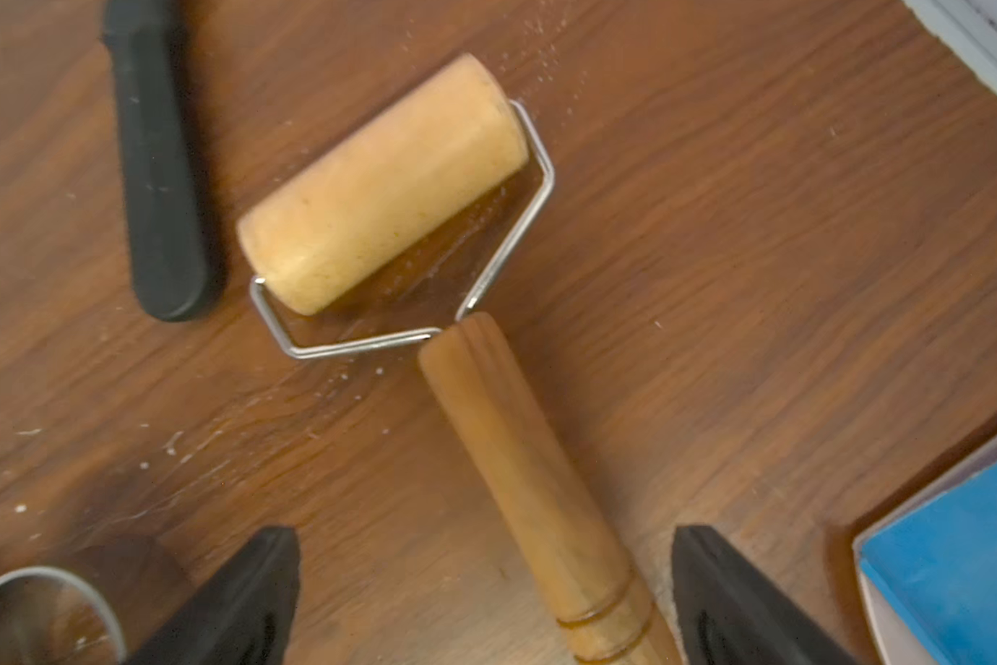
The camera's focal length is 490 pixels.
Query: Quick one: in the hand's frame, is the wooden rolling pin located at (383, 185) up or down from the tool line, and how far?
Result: Move the gripper 4 centimeters up.
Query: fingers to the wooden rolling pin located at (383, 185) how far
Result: 10 centimeters away.
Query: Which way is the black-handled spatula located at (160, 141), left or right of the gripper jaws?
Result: Going by the photo, left.
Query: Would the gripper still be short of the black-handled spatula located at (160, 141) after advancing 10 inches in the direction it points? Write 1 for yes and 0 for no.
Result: 0
